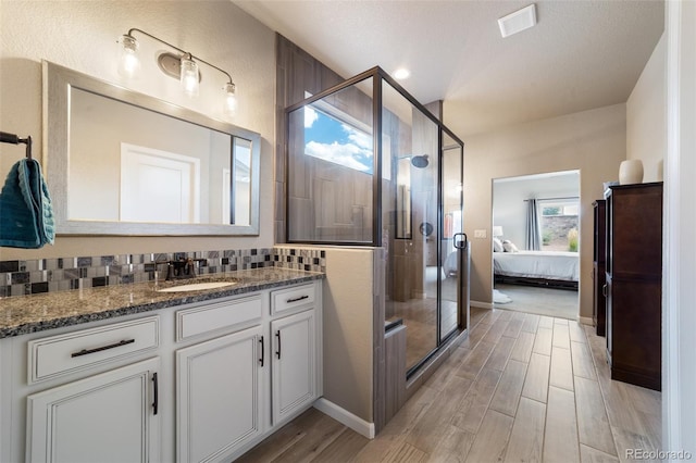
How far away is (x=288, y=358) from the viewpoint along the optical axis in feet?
5.01

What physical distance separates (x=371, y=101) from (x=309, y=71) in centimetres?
102

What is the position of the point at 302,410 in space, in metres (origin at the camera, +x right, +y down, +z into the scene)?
(-0.27, 1.06, 1.63)

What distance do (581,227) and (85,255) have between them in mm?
4808

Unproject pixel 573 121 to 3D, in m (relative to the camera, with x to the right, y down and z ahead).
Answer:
(2.95, -1.44, 3.59)

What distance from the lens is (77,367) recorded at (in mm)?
880

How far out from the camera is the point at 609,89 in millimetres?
2977

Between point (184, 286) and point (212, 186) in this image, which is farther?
point (212, 186)

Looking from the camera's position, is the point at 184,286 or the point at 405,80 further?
the point at 405,80

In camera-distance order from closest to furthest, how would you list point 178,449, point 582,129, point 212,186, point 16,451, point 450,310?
point 16,451 < point 178,449 < point 212,186 < point 450,310 < point 582,129

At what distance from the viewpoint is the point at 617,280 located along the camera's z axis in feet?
7.04

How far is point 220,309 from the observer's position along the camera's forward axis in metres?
1.23

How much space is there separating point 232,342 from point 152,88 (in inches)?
56.5

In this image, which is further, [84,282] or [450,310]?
[450,310]

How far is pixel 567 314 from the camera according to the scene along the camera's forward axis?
374 cm

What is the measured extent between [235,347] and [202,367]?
154 mm

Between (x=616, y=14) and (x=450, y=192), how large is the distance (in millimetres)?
1792

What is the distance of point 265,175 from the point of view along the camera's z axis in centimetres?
206

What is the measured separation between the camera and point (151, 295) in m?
1.15

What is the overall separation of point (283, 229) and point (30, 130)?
1.37m

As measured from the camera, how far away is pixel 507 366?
2318 mm

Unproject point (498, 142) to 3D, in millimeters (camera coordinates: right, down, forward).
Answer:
(2273, -1338, 4137)

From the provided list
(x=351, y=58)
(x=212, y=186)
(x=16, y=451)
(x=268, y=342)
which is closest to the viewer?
(x=16, y=451)
